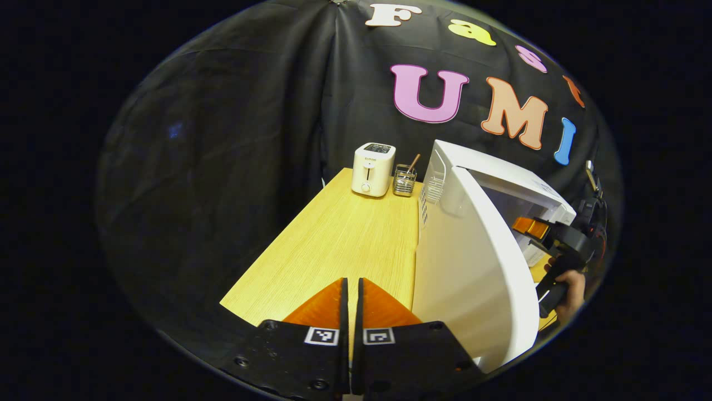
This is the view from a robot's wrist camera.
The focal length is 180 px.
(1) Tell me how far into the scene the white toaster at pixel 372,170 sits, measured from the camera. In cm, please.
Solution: About 54.3 cm.
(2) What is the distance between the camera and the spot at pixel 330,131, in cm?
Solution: Looks like 73.2 cm.
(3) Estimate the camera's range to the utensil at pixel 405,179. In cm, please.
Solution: Depth: 60.9 cm.
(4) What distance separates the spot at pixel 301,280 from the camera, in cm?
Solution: It's 30.0 cm away.
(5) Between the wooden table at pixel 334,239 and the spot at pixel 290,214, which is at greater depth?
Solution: The spot at pixel 290,214 sits farther back.
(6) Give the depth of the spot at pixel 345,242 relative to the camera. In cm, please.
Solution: The spot at pixel 345,242 sits about 40.5 cm away.
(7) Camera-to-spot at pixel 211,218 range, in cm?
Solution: It's 33.1 cm away.
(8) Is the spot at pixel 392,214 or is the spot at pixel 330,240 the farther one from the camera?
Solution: The spot at pixel 392,214, I'd say.
